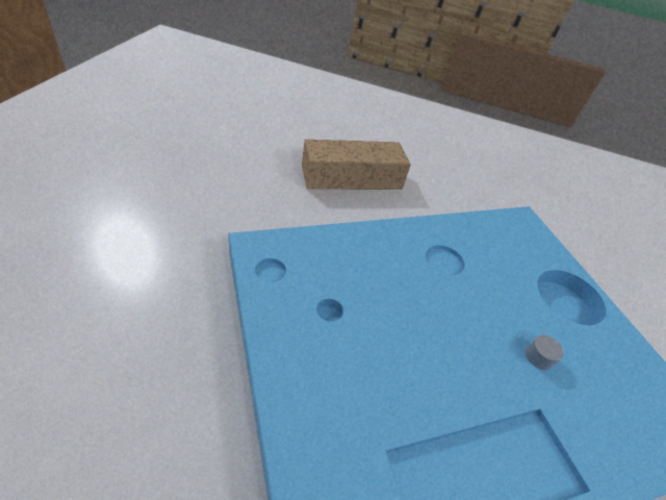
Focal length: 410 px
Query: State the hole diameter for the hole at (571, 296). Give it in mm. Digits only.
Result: 38
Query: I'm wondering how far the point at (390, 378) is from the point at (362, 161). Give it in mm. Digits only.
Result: 153
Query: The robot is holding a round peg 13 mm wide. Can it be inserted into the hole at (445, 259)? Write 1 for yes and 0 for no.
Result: 1
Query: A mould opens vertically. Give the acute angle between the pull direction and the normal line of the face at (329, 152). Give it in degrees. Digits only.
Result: 0
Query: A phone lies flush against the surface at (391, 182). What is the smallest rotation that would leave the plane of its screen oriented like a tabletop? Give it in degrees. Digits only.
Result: 90
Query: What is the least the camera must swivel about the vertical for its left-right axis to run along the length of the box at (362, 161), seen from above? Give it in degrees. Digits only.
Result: 10
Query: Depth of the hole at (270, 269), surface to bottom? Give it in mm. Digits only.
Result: 4
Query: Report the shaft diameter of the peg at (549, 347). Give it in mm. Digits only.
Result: 14
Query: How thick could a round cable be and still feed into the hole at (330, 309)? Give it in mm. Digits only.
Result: 13
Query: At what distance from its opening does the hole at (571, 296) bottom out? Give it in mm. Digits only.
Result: 11
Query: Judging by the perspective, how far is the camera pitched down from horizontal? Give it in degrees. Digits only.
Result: 46
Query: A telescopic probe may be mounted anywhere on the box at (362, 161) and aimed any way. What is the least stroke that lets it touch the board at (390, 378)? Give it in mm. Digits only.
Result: 45
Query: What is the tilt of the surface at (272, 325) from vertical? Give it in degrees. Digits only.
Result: 90
